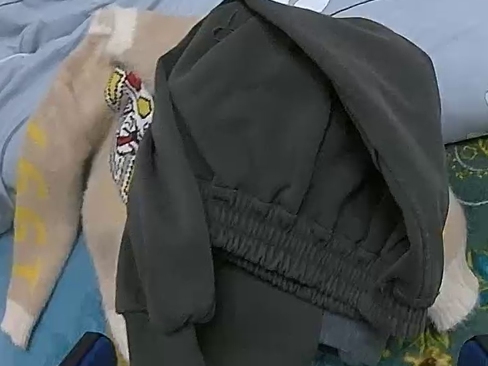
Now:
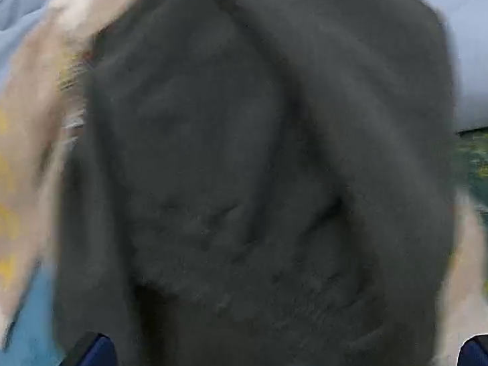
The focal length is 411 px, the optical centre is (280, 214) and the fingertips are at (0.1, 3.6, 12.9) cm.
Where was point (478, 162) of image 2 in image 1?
[456, 168]
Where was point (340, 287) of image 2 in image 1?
[364, 249]
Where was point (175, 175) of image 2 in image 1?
[242, 164]
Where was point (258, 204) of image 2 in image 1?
[306, 185]
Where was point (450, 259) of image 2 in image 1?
[442, 235]
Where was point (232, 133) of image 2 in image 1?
[288, 133]
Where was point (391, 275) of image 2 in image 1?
[412, 235]
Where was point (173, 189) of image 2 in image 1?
[241, 175]
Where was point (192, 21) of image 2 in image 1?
[251, 50]
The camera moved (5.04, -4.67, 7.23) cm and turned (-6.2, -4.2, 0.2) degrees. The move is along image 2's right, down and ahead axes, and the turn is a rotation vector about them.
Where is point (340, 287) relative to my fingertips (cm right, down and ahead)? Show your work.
Same point in image 1: (364, 249)
Lens distortion: small
Without the rotation = (364, 249) rotated by (6.2, 4.2, -0.2) degrees = (396, 204)
Shift in y = 204 − 287 = -83 px
Pixels from centre = 204 − 214 = -10 px
Depth = (focal length × move down − pixels from centre × move ahead) / shift = (411 × (-4.67) − (-10) × 7.23) / (-83) = (-1919.37 − (-72.3)) / (-83) = -1847.07 / (-83) = 22.3 cm
Right of the camera = (x − centre x) × depth / focal length = (340 − 280) × 22.3 / 411 = 3.3 cm
Down from the camera = (y − centre y) × depth / focal length = (287 − 214) × 22.3 / 411 = 4.0 cm
From the fingertips = (right, down, depth) − fingertips = (3.3, 4.0, 22.3) − (0.1, 3.6, 12.9) = (3.2, 0.4, 9.4) cm
Is that point where the fingertips would close? no
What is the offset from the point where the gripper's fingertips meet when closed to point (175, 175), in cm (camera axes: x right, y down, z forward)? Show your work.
Same point in image 1: (242, 164)
Lens distortion: small
Without the rotation = (242, 164) rotated by (6.2, 4.2, -0.2) degrees = (272, 118)
Shift in x = 272 − 175 = 97 px
Pixels from centre = 272 − 280 = -8 px
Depth = (focal length × move right − pixels from centre × move ahead) / shift = (411 × 5.04 − (-8) × 7.23) / 97 = (2071.44 − (-57.84)) / 97 = 2129.28 / 97 = 22.0 cm
Right of the camera ≈ -5.8 cm
Down from the camera ≈ -2.1 cm
From the fingertips = (right, down, depth) − fingertips = (-5.8, -2.1, 22.0) − (0.1, 3.6, 12.9) = (-5.9, -5.7, 9.1) cm
Is that point where the fingertips would close? no
